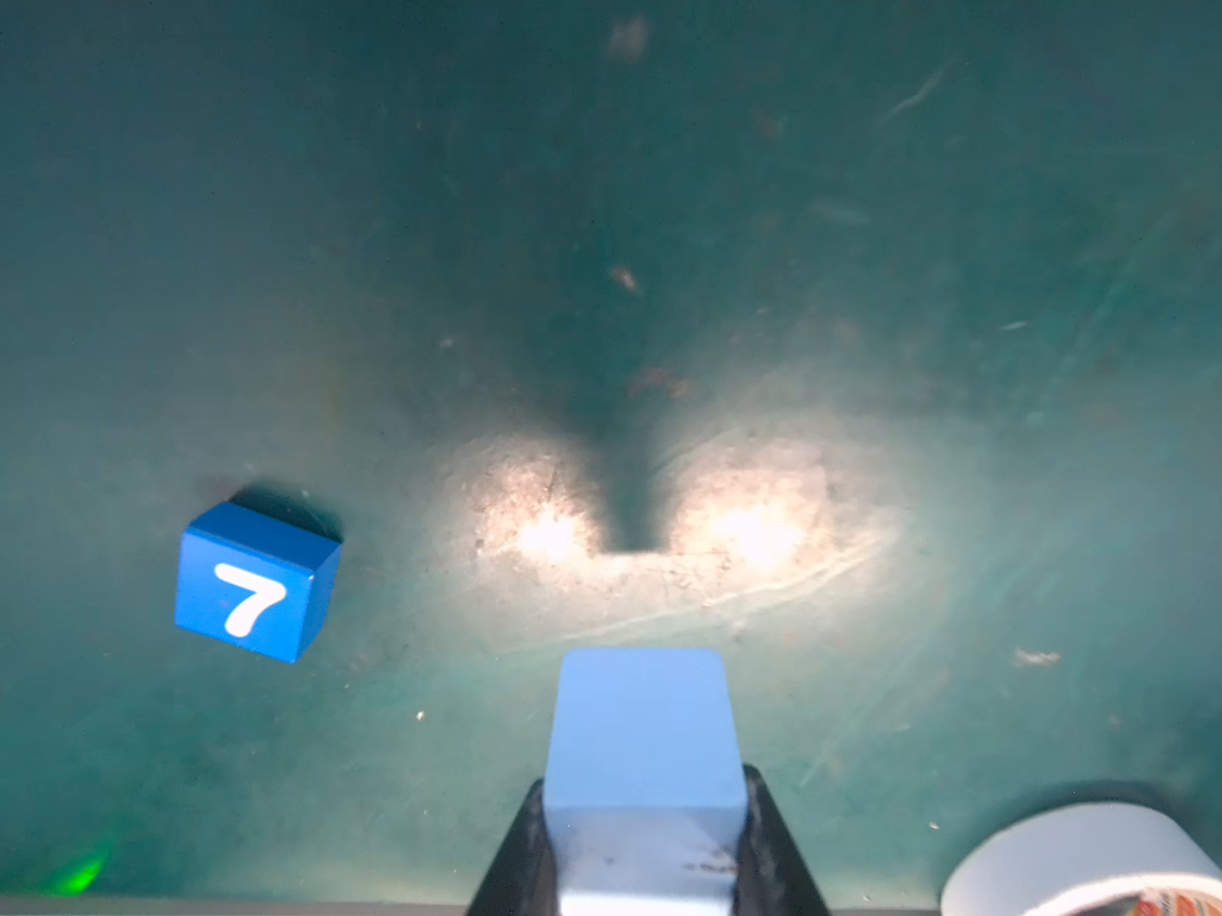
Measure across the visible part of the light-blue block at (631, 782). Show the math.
Actual size ≈ 3.1 cm
Endpoints: (543, 782), (744, 782)
Apparent size = 744 − 543 = 201 px
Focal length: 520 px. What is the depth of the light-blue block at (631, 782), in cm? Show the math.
Depth = focal length × actual size ÷ apparent size = 520 × 3.1 ÷ 201 = 8.0 cm
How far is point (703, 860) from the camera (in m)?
0.079
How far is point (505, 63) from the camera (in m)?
0.099
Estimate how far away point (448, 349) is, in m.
0.120
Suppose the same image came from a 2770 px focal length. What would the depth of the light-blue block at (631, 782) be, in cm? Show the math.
Depth = focal length × actual size ÷ apparent size = 2770 × 3.1 ÷ 201 = 42.7 cm
